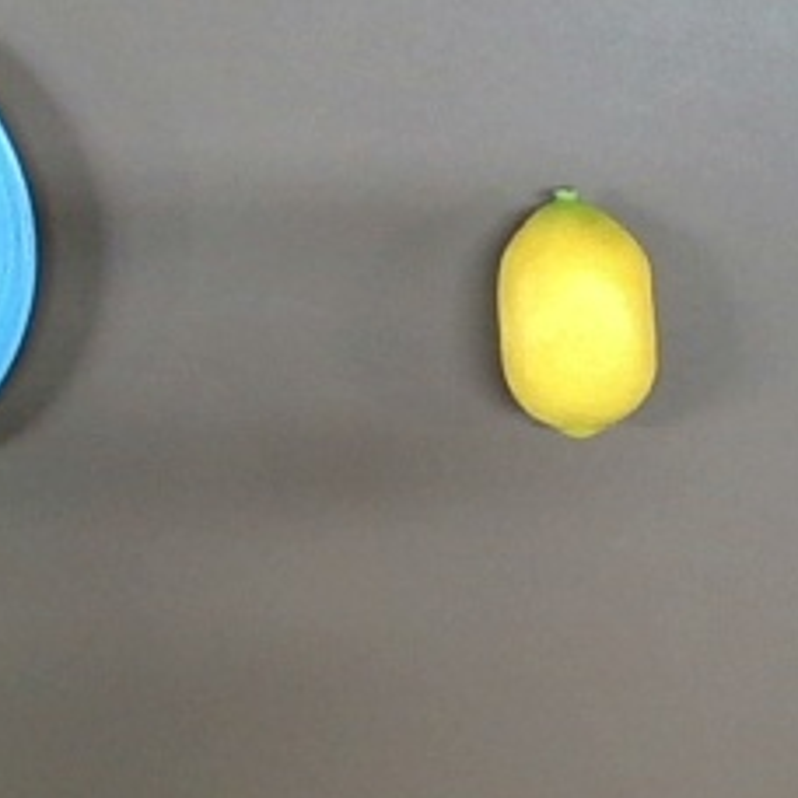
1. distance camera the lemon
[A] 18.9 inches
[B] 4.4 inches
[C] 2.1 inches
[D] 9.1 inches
A
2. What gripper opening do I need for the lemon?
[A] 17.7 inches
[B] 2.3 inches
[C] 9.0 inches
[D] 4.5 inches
B
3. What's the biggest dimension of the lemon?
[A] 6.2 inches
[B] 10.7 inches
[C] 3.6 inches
C
